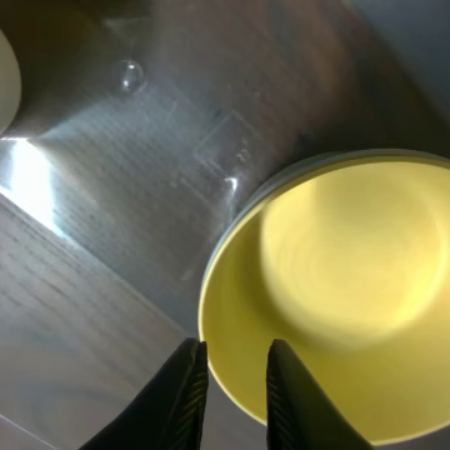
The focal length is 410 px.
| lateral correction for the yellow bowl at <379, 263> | Right: 6.9 cm |
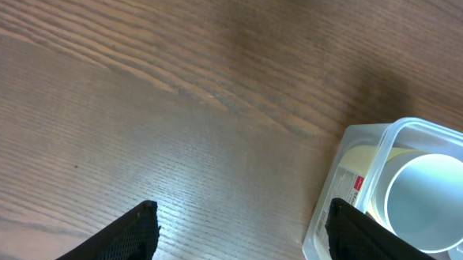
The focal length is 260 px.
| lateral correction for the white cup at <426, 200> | Right: 17.3 cm |
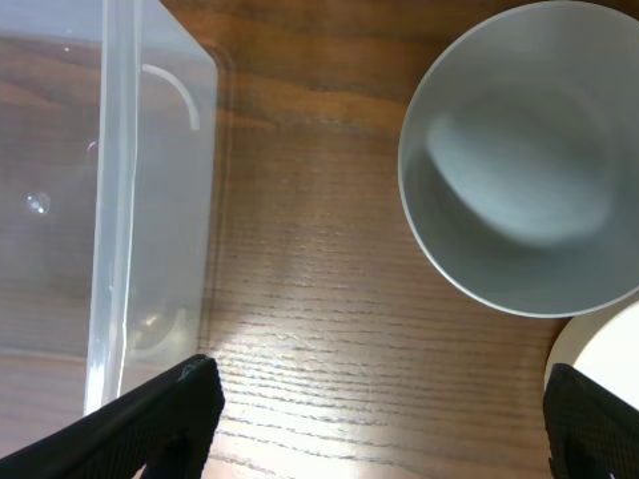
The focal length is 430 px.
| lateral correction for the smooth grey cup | Right: 8.7 cm |
